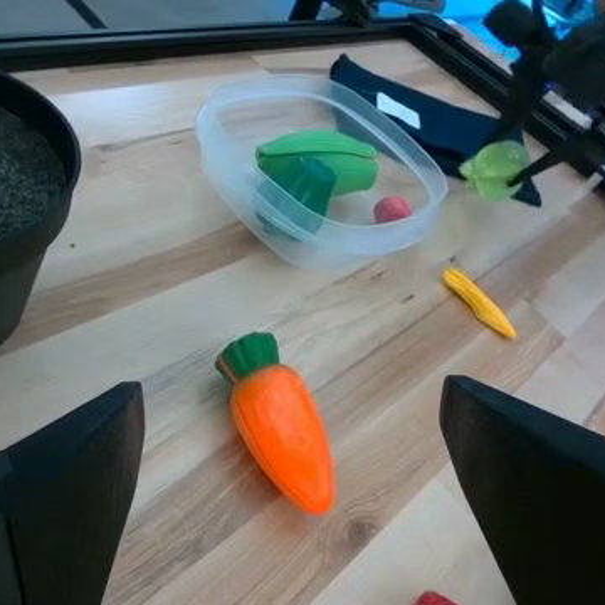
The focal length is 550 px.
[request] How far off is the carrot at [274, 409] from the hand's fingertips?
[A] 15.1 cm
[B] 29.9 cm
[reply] A
